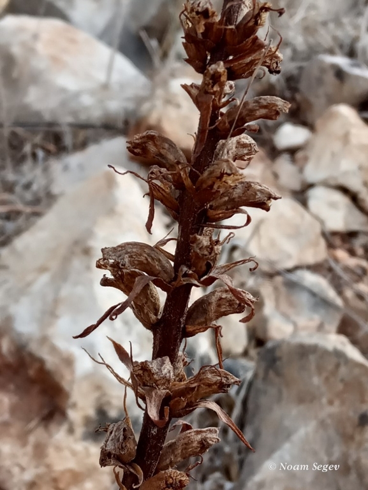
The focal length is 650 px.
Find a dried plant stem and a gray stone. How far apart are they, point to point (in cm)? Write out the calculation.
Dried plant stem: at (177, 295), depth ≈ 14.4 cm
Gray stone: at (280, 237), depth ≈ 46.2 cm
Offset in the image plane ≈ 7.2 cm
Depth offset = 46.2 − 14.4 = 31.8 cm
Total distance = √(offset in the image plane² + depth offset²) = √(7.2² + 31.8²) = 32.6 cm
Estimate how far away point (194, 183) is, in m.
0.14
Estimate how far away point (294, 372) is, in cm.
30.8
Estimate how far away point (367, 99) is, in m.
0.58
